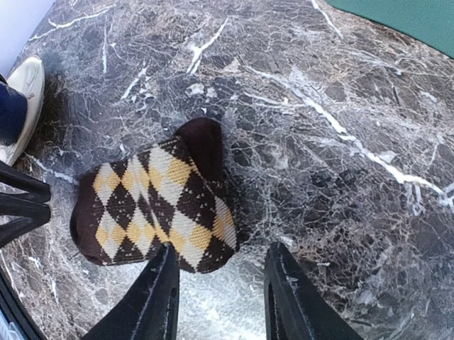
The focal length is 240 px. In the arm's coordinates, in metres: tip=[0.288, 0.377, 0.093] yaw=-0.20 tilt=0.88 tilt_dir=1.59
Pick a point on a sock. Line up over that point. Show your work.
Sock: at (158, 196)
Where the gripper would land: (254, 243)
Offset right in the image ≈ -0.046 m
Offset up in the image ≈ 0.027 m
Image right, in the arm's axes = (cos(yaw), sin(yaw)) = (cos(-0.20), sin(-0.20)) = (0.980, -0.199)
Image up, in the arm's axes = (-sin(yaw), cos(yaw)) = (0.199, 0.980)
Move = offset right * image right + offset up * image up = -0.046 * (0.980, -0.199) + 0.027 * (0.199, 0.980) = (-0.040, 0.036) m
Goal = tip + move = (0.288, 0.377) + (-0.040, 0.036) = (0.248, 0.413) m
Length of the move = sqrt((-0.040)^2 + 0.036^2) = 0.054 m
Lined up before moving (within 0.02 m)? 0.054 >= 0.02, so no
